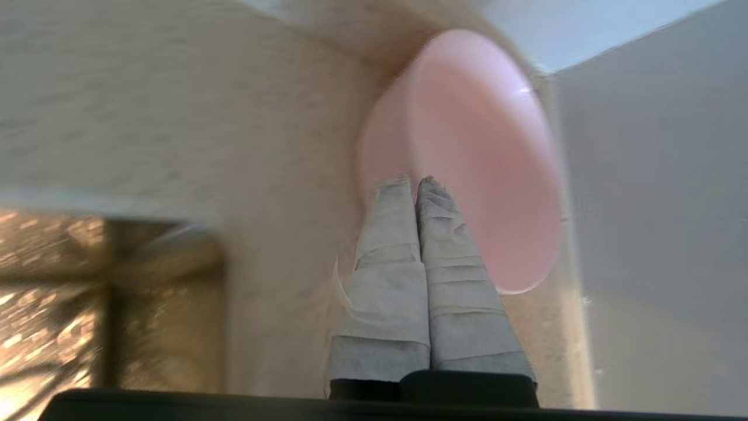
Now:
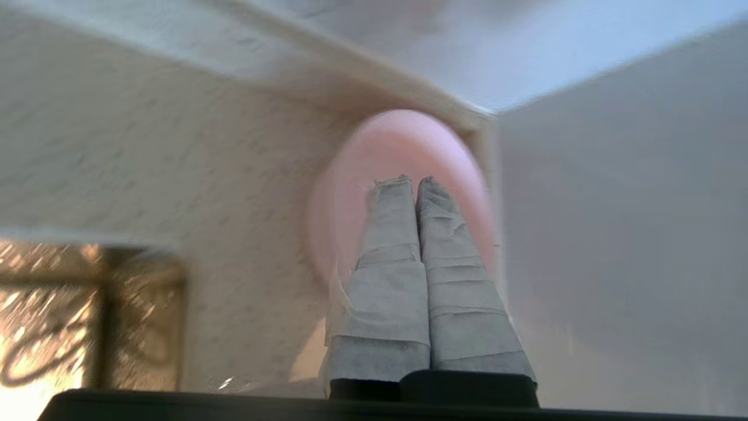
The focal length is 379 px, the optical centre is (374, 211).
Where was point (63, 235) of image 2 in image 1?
[81, 203]
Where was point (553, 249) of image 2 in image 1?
[634, 221]
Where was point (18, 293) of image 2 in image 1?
[12, 293]
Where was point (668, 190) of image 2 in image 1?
out of view
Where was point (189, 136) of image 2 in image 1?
[225, 83]
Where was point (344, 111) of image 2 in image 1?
[393, 67]
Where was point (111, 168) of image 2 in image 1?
[133, 117]
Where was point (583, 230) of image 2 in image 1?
[673, 196]
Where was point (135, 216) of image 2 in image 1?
[165, 179]
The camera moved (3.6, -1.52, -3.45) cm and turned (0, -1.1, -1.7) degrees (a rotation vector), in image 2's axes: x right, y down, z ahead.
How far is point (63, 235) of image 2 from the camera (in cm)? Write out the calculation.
Same point in image 1: (81, 203)
Lens distortion: small
Without the rotation = (81, 203) rotated by (0, 1.1, 1.7) degrees = (93, 195)
Disparity in y = 195 - 235 = -40 px
Pixels from centre = 195 - 211 = -16 px
Depth = (focal length · move down - pixels from centre · move ahead) / disparity = (379 · (-1.52) - (-16) · (-3.45)) / (-40) = (-576.08 - 55.2) / (-40) = -631.28 / (-40) = 15.8 cm
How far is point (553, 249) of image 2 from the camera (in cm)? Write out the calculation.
Same point in image 1: (634, 221)
Lens distortion: small
Without the rotation = (634, 221) rotated by (0, 1.1, 1.7) degrees = (644, 229)
Disparity in x = 644 - 553 = 91 px
Pixels from centre = 644 - 374 = 270 px
Depth = (focal length · move right - pixels from centre · move ahead) / disparity = (379 · 3.6 - 270 · (-3.45)) / 91 = (1364.4 - (-931.5)) / 91 = 2295.9 / 91 = 25.2 cm
